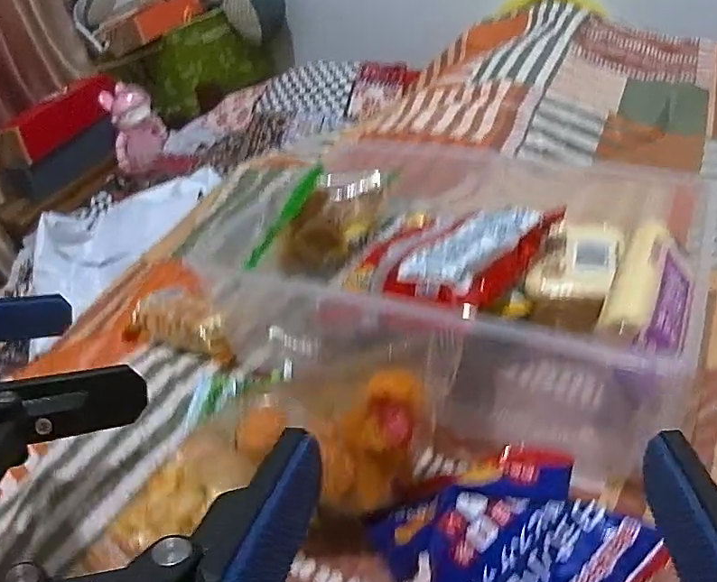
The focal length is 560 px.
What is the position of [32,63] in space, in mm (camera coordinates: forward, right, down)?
(1519, -1128, -734)

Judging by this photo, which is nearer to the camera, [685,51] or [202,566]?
[202,566]

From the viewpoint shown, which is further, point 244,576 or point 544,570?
point 544,570

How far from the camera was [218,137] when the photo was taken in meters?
1.185

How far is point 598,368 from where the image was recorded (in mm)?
176

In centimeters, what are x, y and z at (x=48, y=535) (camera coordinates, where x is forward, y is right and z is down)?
(23.9, -16.9, 12.1)

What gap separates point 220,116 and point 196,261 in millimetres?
1060

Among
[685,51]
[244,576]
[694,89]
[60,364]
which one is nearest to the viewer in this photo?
[244,576]

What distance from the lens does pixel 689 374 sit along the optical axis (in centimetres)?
15.5

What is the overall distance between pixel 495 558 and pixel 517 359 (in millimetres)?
76

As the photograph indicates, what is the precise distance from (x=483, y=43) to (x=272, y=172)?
47.3cm

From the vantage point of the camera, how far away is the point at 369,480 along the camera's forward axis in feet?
0.627

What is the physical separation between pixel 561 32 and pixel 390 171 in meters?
0.472

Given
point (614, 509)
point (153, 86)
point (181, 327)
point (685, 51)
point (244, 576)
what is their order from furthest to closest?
1. point (153, 86)
2. point (685, 51)
3. point (181, 327)
4. point (614, 509)
5. point (244, 576)

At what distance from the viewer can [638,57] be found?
62.9cm

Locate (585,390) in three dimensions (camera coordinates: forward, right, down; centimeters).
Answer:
(18.7, 8.1, 3.6)

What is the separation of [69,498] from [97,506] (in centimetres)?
2.3

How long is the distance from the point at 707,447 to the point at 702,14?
4.810 ft

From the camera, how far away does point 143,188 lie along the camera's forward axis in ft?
3.532

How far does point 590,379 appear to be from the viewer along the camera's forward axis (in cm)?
18.2

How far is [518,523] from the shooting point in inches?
5.95

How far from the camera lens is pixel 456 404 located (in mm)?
237

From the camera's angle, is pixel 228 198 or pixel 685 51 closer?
pixel 228 198
